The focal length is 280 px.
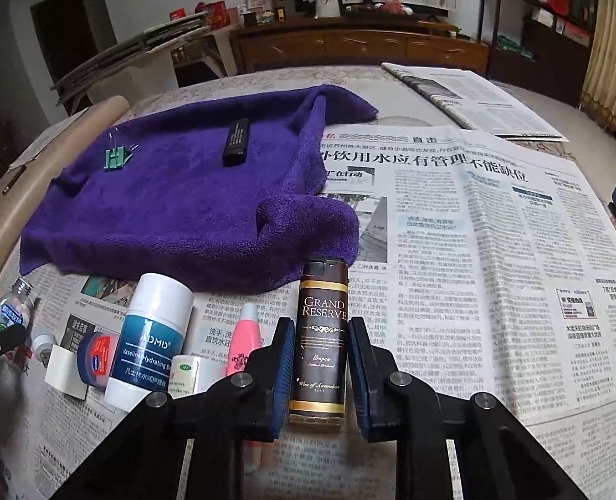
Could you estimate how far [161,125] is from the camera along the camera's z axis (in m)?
0.30

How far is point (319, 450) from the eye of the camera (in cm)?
10.6

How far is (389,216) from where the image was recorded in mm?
186

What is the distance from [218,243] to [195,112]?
0.778 feet

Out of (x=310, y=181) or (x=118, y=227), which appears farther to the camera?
(x=118, y=227)

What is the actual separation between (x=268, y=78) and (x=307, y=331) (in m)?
0.46

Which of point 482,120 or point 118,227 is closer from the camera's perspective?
point 118,227

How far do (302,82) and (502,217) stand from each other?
1.145 feet

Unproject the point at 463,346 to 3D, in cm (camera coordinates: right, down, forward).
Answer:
(8.2, 5.1, 12.6)

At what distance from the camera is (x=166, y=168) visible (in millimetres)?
257

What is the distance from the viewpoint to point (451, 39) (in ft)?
4.34

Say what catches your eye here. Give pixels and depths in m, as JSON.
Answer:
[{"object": "pink tube", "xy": [244, 340], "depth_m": 0.133}, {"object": "towel", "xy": [187, 199], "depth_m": 0.219}, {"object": "small red-lidded tin", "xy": [95, 358], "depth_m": 0.123}]

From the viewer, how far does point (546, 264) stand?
0.14 m

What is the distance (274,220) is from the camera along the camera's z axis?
13.8 cm

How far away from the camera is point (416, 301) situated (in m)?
0.15

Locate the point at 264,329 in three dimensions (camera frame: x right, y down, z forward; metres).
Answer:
(-0.024, 0.043, 0.148)

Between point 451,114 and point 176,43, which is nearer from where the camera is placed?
point 451,114

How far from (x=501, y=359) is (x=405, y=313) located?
6.2cm
